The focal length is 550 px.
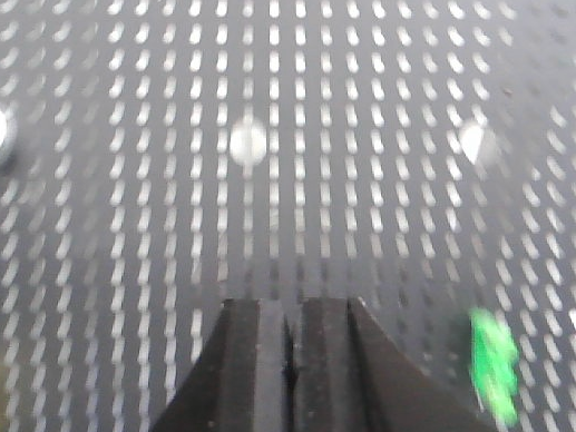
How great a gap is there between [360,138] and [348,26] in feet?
0.235

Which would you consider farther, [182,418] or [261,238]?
[261,238]

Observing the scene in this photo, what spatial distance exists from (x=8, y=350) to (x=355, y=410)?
0.319 meters

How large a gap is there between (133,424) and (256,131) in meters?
0.194

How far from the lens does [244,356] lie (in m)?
0.091

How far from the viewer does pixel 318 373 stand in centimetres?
8.9

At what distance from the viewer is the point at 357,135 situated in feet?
1.106

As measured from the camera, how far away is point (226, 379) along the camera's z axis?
0.281 ft

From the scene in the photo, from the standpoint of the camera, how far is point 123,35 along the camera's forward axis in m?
0.336

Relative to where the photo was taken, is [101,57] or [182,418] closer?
[182,418]

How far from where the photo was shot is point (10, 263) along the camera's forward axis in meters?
0.335

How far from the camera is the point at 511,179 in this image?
34.3 centimetres

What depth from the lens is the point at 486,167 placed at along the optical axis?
1.118ft

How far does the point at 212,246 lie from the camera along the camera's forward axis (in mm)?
341

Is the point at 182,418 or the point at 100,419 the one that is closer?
the point at 182,418

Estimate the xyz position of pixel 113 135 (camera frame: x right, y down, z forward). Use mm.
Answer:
(-105, -49, 331)

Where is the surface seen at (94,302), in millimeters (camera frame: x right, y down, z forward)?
(-117, 52, 339)

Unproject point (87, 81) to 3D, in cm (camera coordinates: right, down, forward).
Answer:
(-12.1, -8.1, 33.1)

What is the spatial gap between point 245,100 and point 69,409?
217 mm

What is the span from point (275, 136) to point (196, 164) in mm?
51

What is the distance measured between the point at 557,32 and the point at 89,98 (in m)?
0.295
